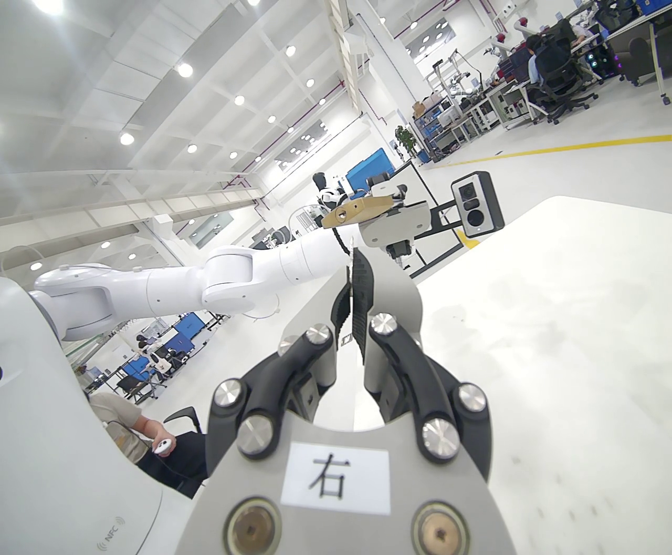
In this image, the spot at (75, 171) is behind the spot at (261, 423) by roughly 3.21m.
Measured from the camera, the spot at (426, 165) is 6.43m away.
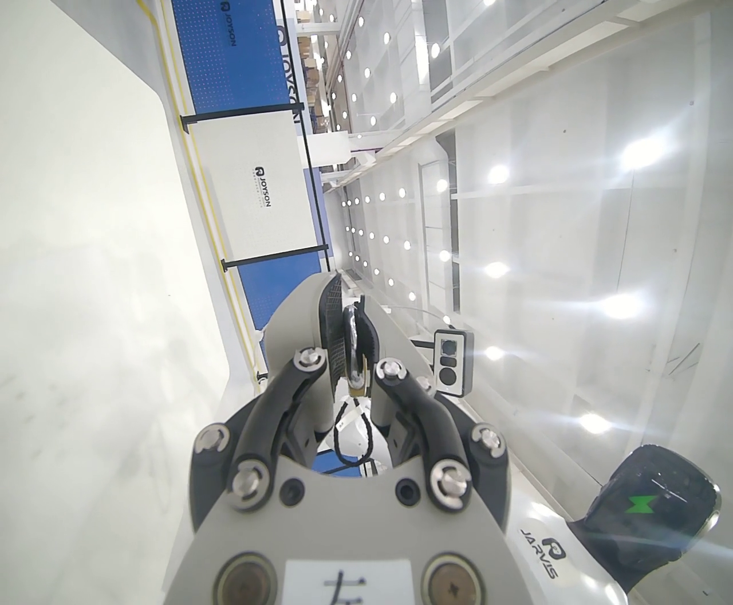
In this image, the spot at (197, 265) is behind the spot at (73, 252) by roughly 0.33m.
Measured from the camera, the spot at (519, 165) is 6.68m away.
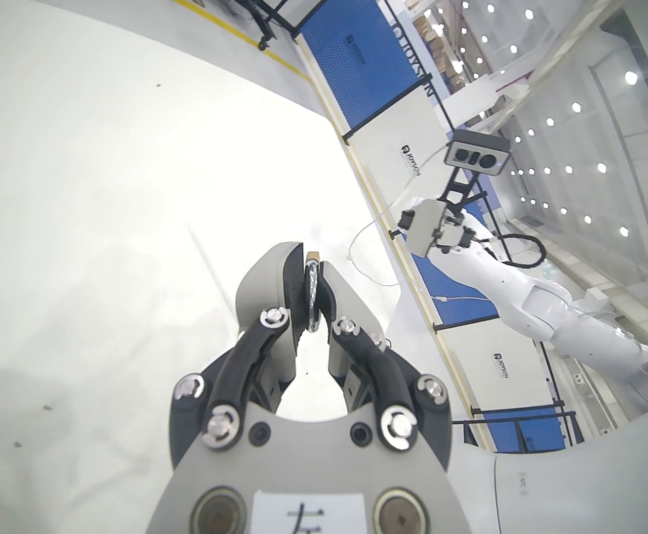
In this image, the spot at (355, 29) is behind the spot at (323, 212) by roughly 2.16m.
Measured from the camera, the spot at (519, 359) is 3.18m away.
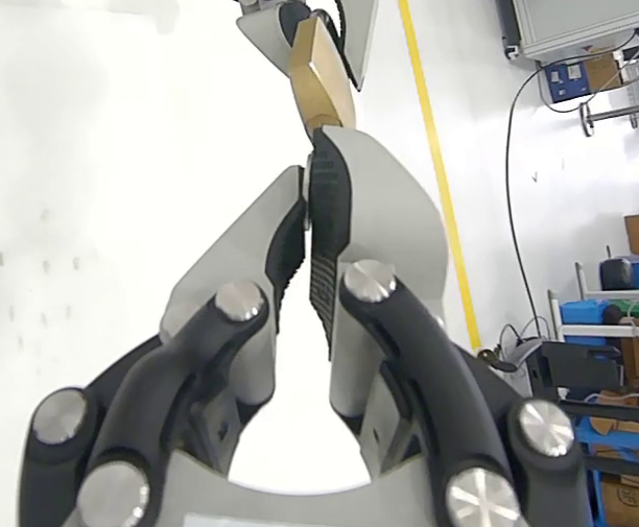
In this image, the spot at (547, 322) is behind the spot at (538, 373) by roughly 0.64m.
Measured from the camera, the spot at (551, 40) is 2.75m away.
